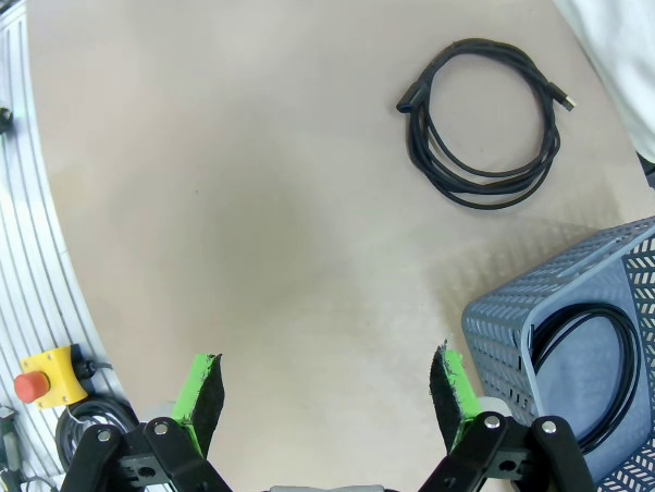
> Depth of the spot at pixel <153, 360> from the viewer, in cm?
31.8 cm
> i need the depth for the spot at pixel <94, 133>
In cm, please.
32.6 cm
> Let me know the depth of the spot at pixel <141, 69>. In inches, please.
13.0 in
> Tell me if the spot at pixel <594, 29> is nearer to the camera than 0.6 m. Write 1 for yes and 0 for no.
1
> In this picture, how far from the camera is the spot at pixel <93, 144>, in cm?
32.6 cm
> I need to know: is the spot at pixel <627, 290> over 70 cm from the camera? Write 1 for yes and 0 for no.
0
